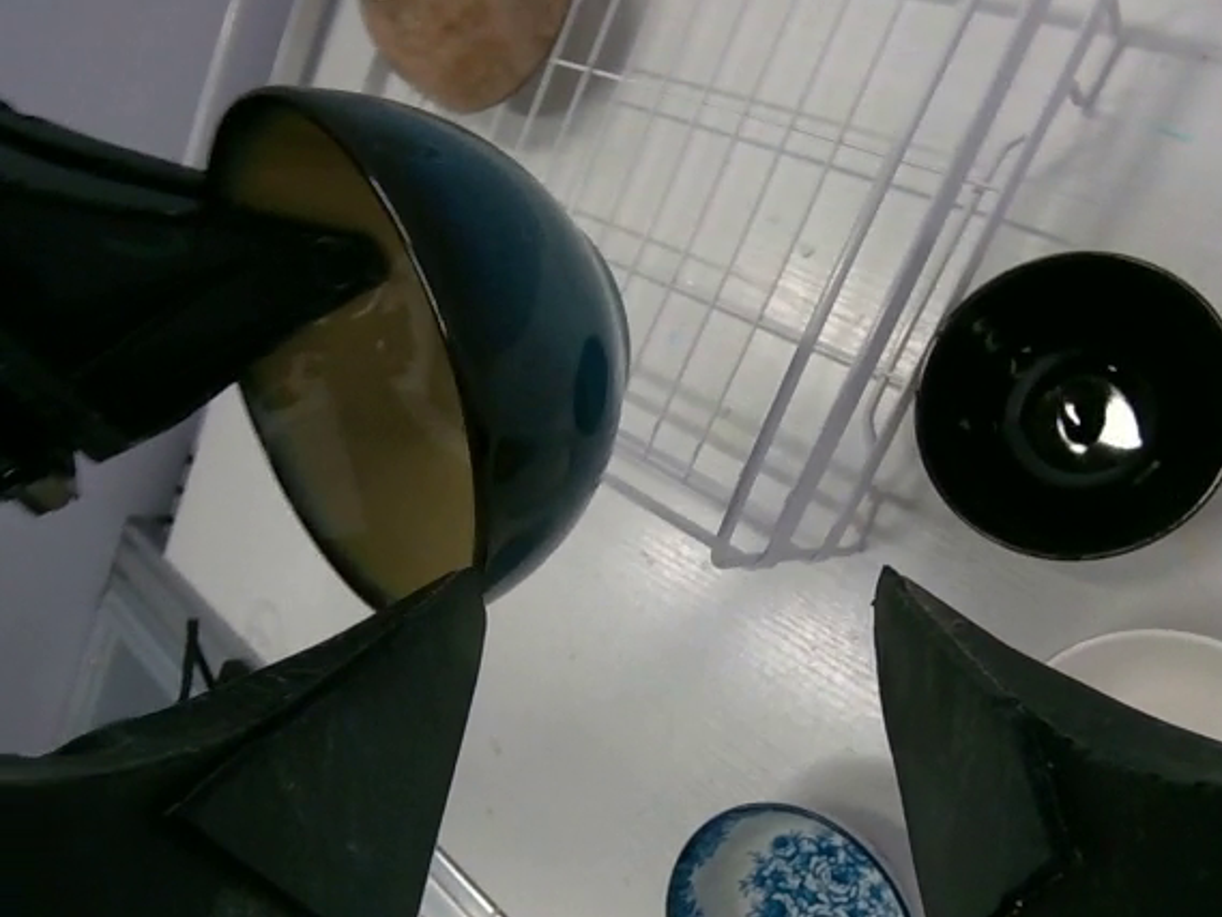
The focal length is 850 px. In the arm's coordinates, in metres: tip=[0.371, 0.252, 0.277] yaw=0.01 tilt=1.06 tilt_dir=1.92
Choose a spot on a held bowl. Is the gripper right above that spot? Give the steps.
Held bowl: at (484, 344)
Where the gripper would land: (1002, 576)
Error right in the image ≈ -0.028 m
Error up in the image ≈ 0.045 m
Image right, in the arm's axes = (cos(yaw), sin(yaw)) = (cos(0.01), sin(0.01)) = (1.000, 0.010)
Image up, in the arm's axes = (-sin(yaw), cos(yaw)) = (-0.010, 1.000)
Move = error right × image right + error up × image up = -0.028 × (1.000, 0.010) + 0.045 × (-0.010, 1.000) = (-0.028, 0.045) m
Goal = tip + move = (0.371, 0.252) + (-0.028, 0.045) = (0.343, 0.297) m
Distance to move = √((-0.028)² + 0.045²) = 0.053 m
Lined up (within 0.02 m)? 0.053 ≥ 0.02, so no
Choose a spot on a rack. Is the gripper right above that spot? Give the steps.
Rack: at (860, 215)
Where the gripper would land: (1002, 576)
Error right in the image ≈ -0.058 m
Error up in the image ≈ 0.174 m
Image right, in the arm's axes = (cos(yaw), sin(yaw)) = (cos(0.01), sin(0.01)) = (1.000, 0.010)
Image up, in the arm's axes = (-sin(yaw), cos(yaw)) = (-0.010, 1.000)
Move = error right × image right + error up × image up = -0.058 × (1.000, 0.010) + 0.174 × (-0.010, 1.000) = (-0.060, 0.173) m
Goal = tip + move = (0.371, 0.252) + (-0.060, 0.173) = (0.311, 0.425) m
Distance to move = √((-0.060)² + 0.173²) = 0.183 m
Lined up (within 0.02 m)? 0.183 ≥ 0.02, so no
